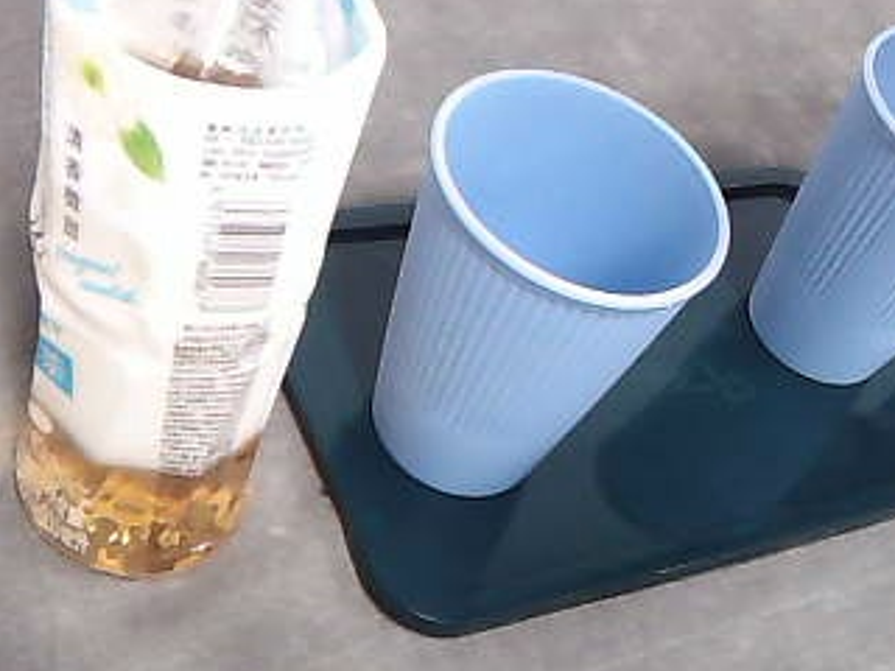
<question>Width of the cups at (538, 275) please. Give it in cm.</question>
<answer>The breadth of the cups at (538, 275) is about 7.3 centimeters.</answer>
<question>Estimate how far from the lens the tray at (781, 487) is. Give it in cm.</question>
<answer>The camera sees the tray at (781, 487) at a depth of 43.9 centimeters.</answer>
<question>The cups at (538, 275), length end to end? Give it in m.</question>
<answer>The overall length of the cups at (538, 275) works out to 0.118 meters.</answer>
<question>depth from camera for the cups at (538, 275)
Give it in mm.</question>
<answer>The camera sees the cups at (538, 275) at a depth of 302 millimeters.</answer>
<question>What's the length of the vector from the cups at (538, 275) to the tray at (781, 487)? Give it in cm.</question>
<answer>The estimated distance from the tray at (781, 487) to the cups at (538, 275) is 17.2 centimeters.</answer>
